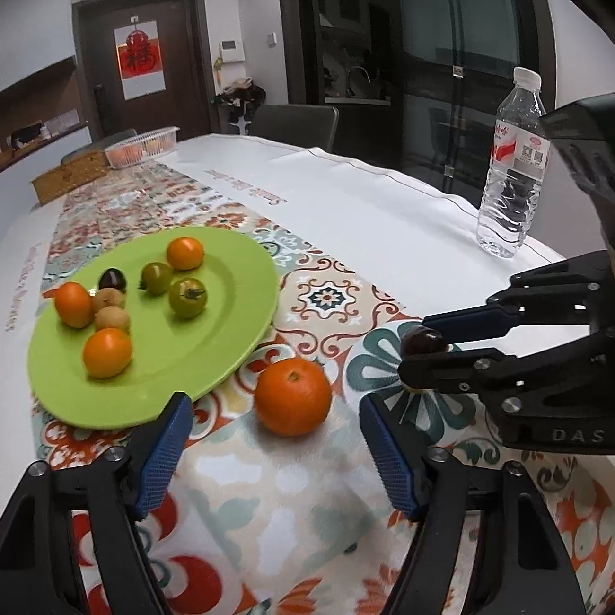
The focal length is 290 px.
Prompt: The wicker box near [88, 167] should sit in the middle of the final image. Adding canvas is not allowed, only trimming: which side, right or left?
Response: right

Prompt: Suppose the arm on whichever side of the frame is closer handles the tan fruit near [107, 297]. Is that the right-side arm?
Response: no

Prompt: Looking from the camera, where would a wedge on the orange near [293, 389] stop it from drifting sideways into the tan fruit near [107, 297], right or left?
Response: left

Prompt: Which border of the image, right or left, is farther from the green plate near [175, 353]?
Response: right

